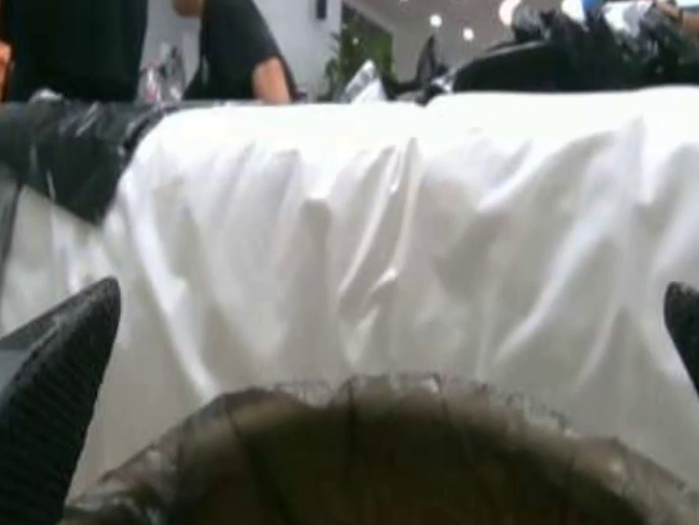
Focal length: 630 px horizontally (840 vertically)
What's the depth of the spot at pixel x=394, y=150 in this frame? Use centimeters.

I'd estimate 38.4 centimeters.

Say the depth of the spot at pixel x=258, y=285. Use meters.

Its depth is about 0.405 meters.

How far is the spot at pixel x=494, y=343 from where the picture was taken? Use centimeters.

It's about 32.5 centimeters away.

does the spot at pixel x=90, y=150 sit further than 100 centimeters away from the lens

No

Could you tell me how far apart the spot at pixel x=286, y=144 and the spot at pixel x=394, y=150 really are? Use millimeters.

Close to 80 millimeters.

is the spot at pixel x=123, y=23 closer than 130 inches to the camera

Yes

